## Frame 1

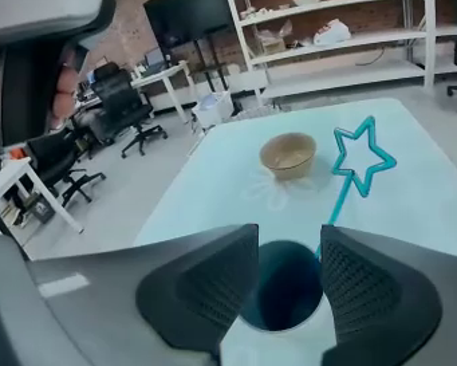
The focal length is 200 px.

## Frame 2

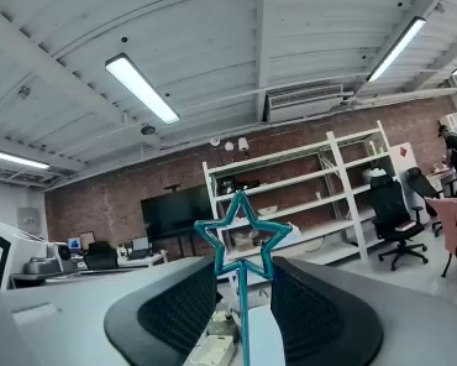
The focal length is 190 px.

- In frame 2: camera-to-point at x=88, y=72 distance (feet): 4.9
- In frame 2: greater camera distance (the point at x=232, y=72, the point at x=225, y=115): point at x=225, y=115
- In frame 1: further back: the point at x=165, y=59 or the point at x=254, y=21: point at x=165, y=59
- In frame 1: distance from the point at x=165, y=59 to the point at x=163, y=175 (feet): 5.6
